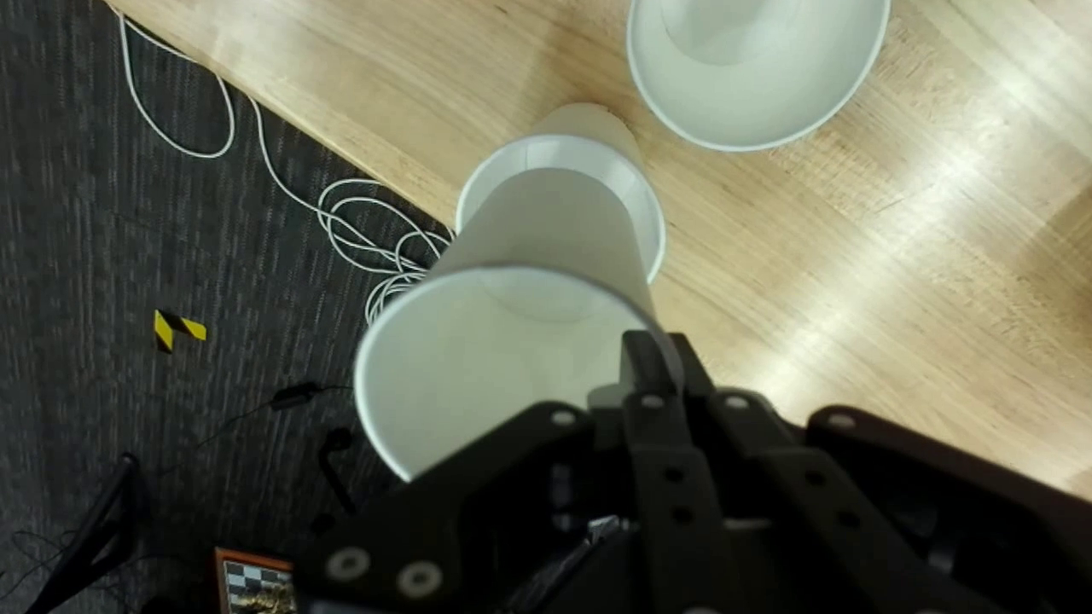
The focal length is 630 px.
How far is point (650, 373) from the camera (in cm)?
14.1
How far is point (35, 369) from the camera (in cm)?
192.3
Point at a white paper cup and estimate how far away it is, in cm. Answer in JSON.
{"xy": [748, 66], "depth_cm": 26.5}
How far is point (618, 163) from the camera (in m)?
0.204
